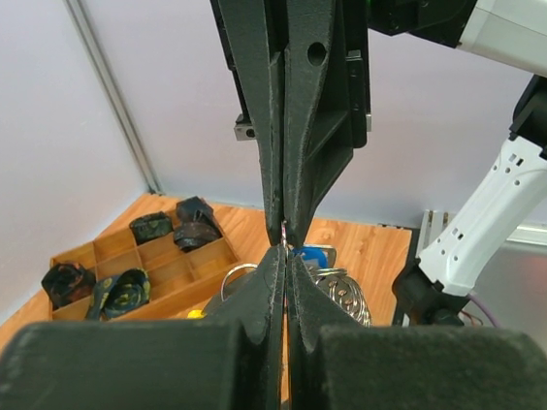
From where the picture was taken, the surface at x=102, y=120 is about 923 mm away.
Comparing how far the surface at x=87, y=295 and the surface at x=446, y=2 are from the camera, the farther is the surface at x=87, y=295.
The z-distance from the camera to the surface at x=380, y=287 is 660 mm.
